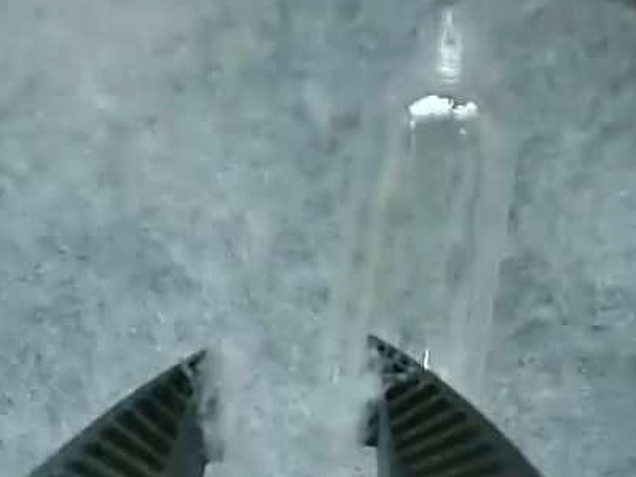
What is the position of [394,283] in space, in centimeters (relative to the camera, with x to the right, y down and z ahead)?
(2.2, 1.3, 20.8)

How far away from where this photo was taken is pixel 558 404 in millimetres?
200

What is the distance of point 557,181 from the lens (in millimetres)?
204

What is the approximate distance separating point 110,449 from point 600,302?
14.5cm

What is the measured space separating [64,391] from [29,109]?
0.09m

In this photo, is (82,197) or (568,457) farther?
(82,197)

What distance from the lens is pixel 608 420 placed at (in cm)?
19.9

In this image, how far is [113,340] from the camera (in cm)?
21.9

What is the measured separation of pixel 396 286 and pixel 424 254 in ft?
0.04

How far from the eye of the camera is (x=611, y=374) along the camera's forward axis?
19.9 centimetres

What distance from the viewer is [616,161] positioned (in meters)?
0.20

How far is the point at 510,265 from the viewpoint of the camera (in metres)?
0.20

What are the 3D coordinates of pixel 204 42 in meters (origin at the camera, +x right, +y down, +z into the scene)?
(-0.035, -0.060, 0.222)

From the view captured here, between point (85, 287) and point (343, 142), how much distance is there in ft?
0.30

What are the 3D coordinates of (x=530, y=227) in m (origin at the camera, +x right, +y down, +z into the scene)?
(0.058, -0.003, 0.205)

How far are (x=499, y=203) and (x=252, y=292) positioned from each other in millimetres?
75

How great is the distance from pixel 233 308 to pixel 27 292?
0.225ft

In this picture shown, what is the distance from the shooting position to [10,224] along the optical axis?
0.23m

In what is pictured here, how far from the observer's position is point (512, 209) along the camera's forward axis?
0.674ft
